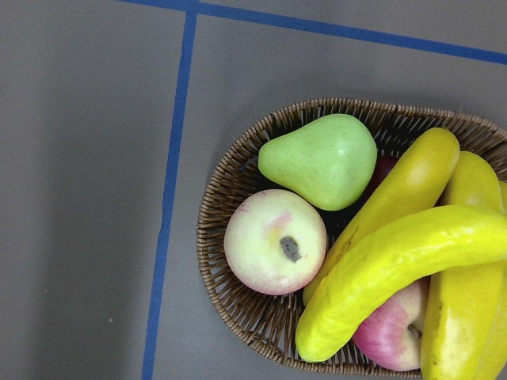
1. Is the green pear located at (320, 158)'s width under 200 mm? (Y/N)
Y
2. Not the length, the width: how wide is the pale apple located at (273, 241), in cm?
7.7 cm
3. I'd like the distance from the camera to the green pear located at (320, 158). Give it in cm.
27.0 cm
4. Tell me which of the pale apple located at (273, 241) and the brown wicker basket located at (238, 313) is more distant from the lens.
the brown wicker basket
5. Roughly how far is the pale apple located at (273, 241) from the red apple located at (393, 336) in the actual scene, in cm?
11.5 cm
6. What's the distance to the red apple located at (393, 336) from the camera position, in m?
0.272 m
